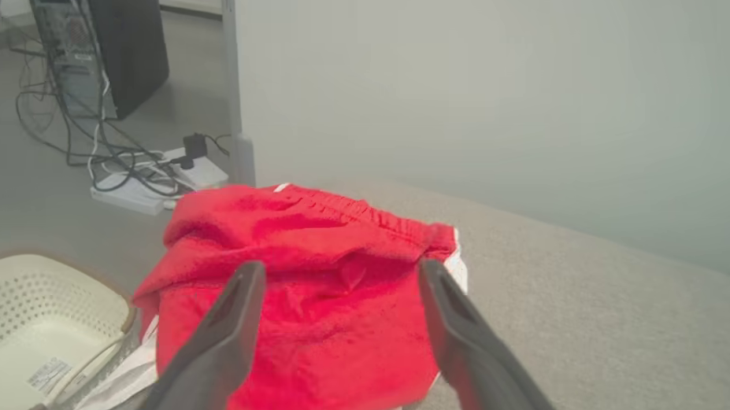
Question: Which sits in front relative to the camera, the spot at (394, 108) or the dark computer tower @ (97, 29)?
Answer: spot at (394, 108)

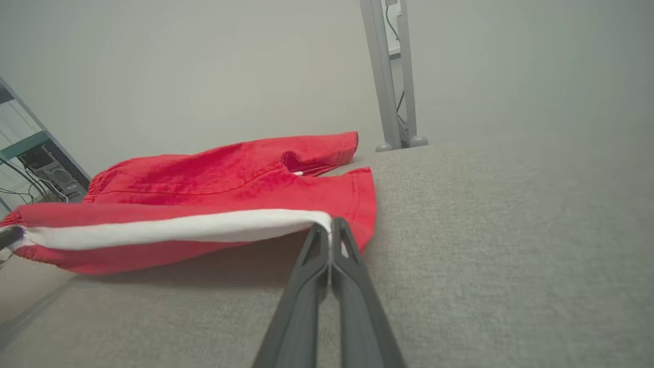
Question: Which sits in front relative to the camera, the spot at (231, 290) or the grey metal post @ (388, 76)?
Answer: spot at (231, 290)

